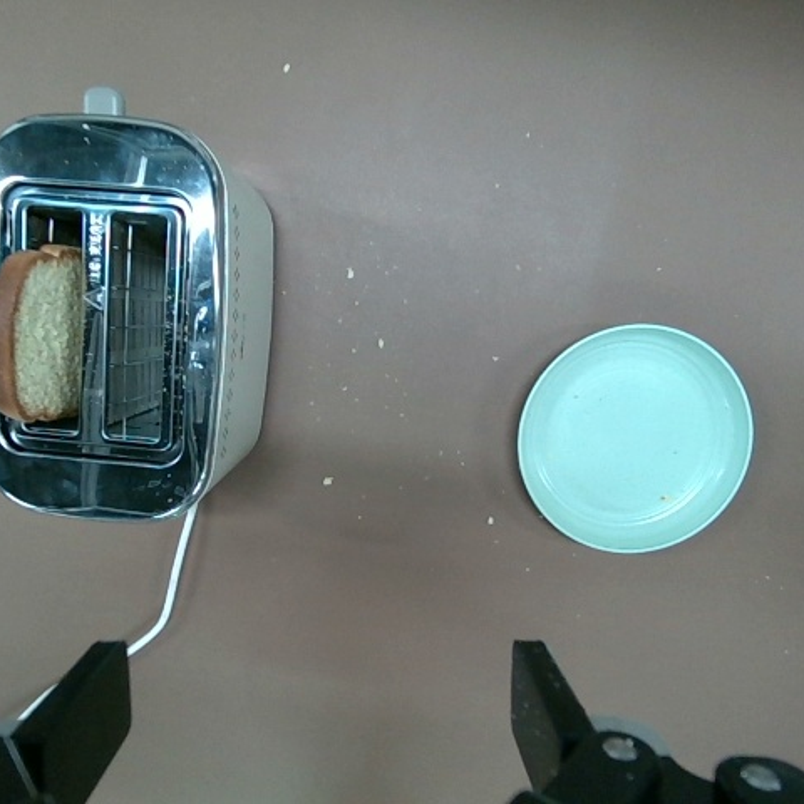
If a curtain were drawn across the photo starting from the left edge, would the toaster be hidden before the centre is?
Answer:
yes
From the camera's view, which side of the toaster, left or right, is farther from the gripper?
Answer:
left
